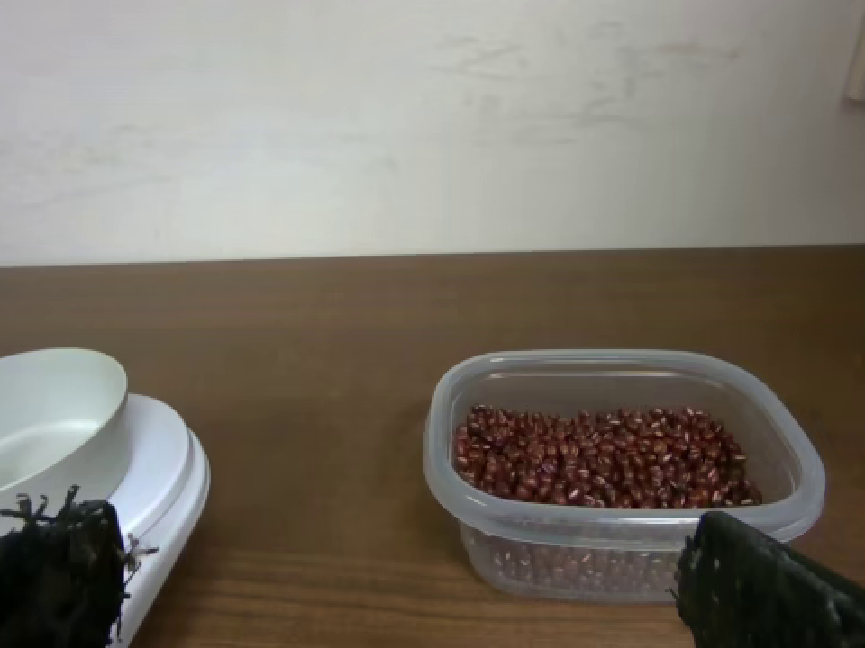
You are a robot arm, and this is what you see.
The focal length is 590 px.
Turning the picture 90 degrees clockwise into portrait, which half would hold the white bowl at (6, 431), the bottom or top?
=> top
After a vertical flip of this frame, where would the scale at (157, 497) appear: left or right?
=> left
